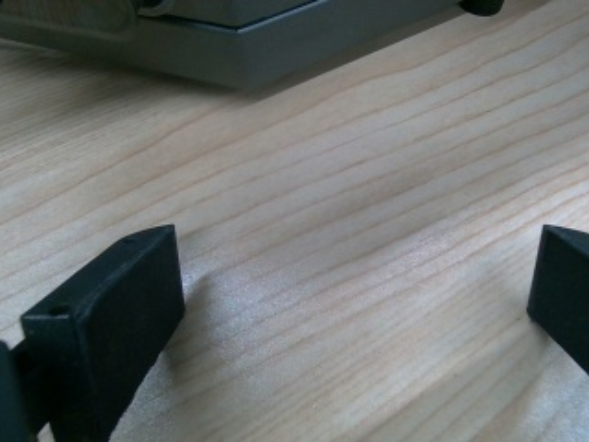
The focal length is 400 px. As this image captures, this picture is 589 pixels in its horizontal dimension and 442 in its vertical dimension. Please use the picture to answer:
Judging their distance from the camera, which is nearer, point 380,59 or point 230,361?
point 230,361

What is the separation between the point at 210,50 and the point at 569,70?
0.353 ft

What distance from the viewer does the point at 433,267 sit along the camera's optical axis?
90 millimetres

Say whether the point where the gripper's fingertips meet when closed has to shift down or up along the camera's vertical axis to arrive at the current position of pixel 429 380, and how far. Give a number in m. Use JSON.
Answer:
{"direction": "down", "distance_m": 0.025}

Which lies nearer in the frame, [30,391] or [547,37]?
[30,391]

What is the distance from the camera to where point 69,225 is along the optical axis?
101 mm

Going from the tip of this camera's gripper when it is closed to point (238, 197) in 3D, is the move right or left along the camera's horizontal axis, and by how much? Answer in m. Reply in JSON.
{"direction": "left", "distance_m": 0.030}

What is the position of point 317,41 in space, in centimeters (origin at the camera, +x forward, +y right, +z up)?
(10.6, 0.6, 4.8)

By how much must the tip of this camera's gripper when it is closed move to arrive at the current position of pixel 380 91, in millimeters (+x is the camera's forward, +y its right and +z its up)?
(5, 10, 46)

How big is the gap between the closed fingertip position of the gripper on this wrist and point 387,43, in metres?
0.068

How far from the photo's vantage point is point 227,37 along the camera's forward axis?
0.093m

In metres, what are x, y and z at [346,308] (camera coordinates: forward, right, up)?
(0.087, 0.012, -0.019)

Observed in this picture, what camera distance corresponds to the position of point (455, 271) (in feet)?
0.294

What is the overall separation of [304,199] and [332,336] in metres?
0.034

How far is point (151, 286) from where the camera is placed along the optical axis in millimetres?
70

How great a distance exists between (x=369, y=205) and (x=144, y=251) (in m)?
0.054

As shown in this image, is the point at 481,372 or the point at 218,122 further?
the point at 218,122

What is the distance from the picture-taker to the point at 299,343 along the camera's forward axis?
8.4cm

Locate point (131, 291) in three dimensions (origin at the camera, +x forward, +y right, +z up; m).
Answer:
(0.065, -0.026, -0.011)

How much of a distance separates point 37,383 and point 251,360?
0.039m

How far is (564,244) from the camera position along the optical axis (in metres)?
0.069

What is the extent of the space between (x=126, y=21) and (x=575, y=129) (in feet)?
0.386

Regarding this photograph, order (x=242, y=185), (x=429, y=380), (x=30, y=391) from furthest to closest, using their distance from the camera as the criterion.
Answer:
(x=242, y=185) > (x=429, y=380) > (x=30, y=391)

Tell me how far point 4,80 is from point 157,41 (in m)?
0.061

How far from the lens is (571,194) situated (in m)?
0.098

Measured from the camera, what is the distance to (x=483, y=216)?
0.096 meters

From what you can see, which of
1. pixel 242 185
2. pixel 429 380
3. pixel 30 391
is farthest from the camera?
pixel 242 185
